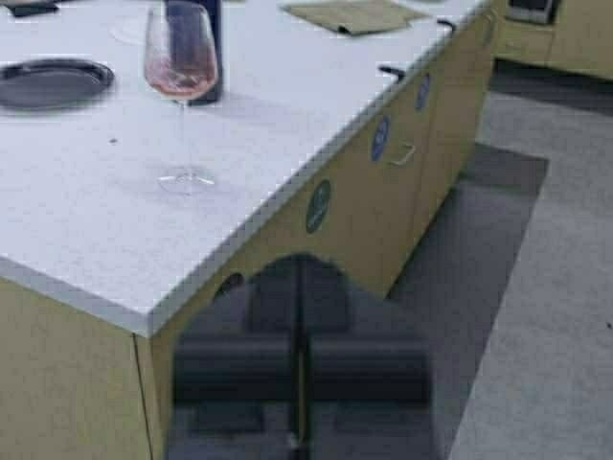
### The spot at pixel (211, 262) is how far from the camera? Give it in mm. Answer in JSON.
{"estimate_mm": 693}

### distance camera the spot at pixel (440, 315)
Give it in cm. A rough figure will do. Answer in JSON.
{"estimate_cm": 193}

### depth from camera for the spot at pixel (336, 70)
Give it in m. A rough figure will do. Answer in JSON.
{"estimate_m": 1.16}

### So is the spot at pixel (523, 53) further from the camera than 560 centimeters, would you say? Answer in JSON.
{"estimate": false}

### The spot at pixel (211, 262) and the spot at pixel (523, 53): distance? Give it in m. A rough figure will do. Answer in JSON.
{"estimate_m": 3.33}

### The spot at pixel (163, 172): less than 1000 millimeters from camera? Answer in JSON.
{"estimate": true}

